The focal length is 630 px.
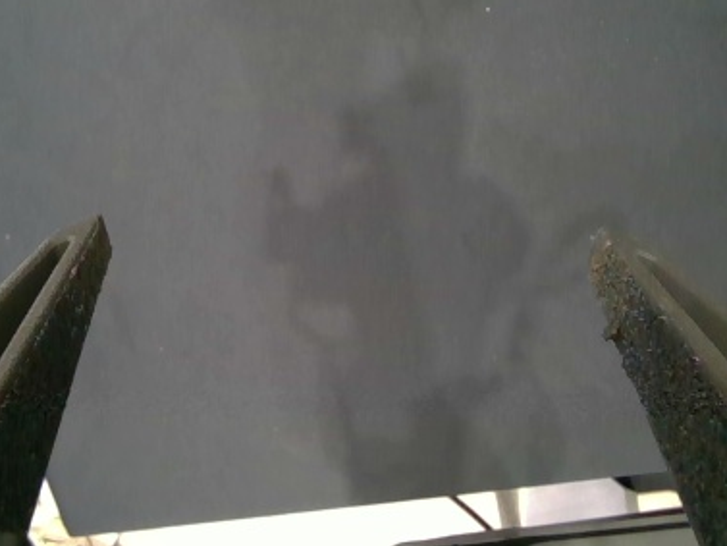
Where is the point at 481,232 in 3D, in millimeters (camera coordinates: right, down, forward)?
(59, -21, 328)

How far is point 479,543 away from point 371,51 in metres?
0.297

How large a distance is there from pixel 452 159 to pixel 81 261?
0.784 feet

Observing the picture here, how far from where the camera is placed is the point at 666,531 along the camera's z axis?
0.387 meters

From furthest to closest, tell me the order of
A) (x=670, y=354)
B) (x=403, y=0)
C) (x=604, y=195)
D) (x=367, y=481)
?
(x=367, y=481) > (x=604, y=195) > (x=403, y=0) > (x=670, y=354)

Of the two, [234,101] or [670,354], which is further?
[234,101]

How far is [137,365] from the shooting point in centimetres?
36.3

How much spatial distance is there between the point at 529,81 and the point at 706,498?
24.5 centimetres

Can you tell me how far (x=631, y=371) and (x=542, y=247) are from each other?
21.9 cm

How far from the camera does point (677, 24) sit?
29.4 centimetres

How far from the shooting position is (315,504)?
384 mm

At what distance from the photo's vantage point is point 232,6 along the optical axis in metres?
0.299

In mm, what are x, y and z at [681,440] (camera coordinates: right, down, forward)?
(48, 25, 100)

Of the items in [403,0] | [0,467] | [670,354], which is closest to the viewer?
[0,467]

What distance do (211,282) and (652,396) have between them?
0.272 meters

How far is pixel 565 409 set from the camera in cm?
35.6

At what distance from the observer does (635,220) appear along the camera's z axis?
0.322 meters

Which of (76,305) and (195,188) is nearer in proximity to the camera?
(76,305)

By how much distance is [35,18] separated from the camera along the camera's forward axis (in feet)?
0.997

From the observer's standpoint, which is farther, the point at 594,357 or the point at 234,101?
the point at 594,357

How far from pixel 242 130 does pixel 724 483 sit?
0.273m

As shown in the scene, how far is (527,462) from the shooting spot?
366 millimetres

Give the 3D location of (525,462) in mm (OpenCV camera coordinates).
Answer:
(90, 107, 367)
